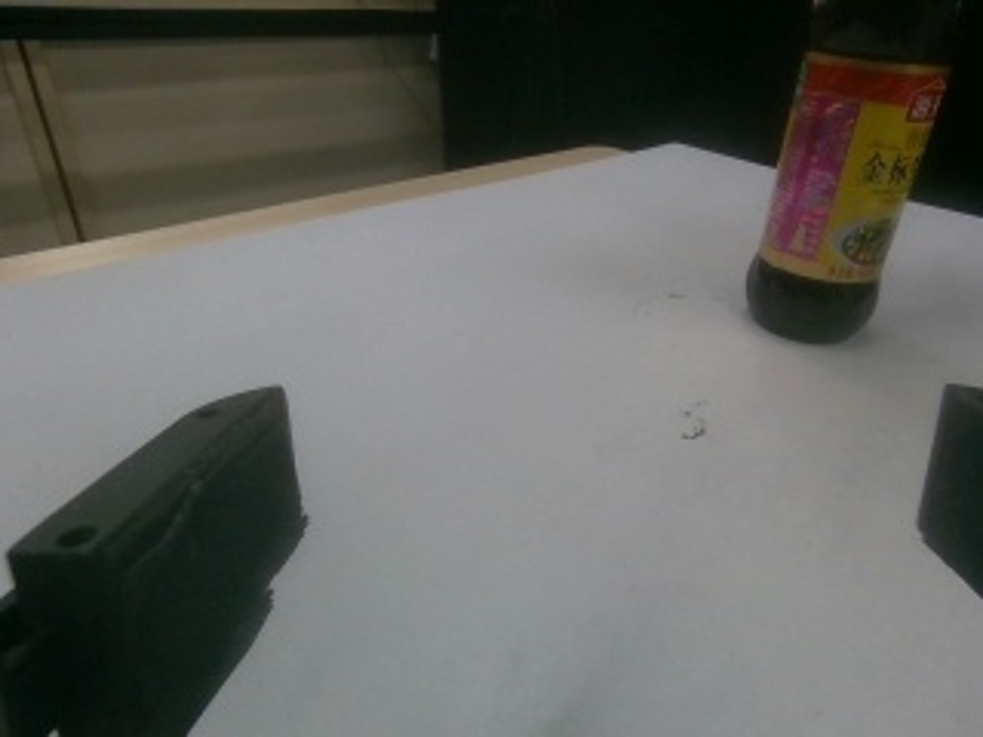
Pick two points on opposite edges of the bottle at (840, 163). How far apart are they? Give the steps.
Real span ≈ 5.9 cm
Edges: (782, 150), (914, 180)
Span in the image = √((914 − 782)² + (180 − 150)²) = 135 px
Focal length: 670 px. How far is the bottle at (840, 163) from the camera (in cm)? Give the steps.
Depth = focal length × real span / span in the image = 670 × 5.9 / 135 = 29.3 cm
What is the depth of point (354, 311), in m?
0.338
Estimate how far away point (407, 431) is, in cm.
25.7
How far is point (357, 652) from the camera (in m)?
0.174
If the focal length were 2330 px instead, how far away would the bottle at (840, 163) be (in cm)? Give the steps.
Depth = focal length × real span / span in the image = 2330 × 5.9 / 135 = 101.8 cm
